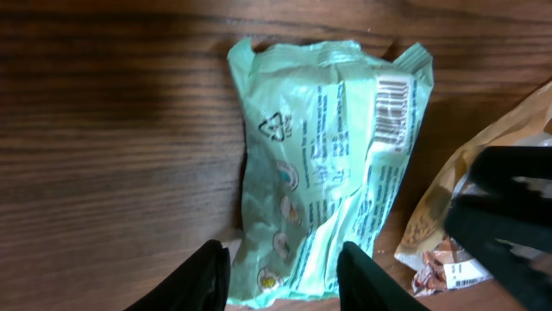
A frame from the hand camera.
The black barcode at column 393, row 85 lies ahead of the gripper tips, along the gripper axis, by 31 millimeters.
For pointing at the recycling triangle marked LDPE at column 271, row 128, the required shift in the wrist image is up.
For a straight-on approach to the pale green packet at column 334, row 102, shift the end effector 20 millimeters right and 47 millimeters up.
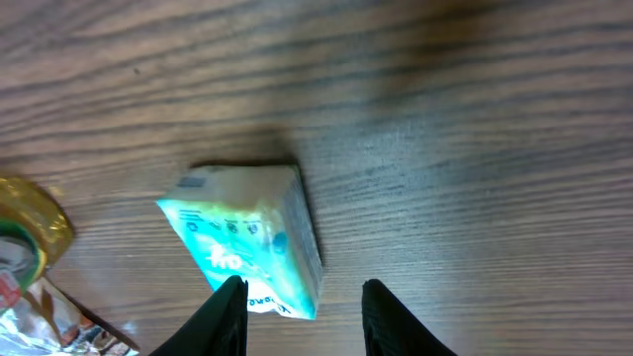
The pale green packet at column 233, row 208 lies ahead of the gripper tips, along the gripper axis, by 25 millimeters.
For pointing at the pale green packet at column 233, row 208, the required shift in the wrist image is up.
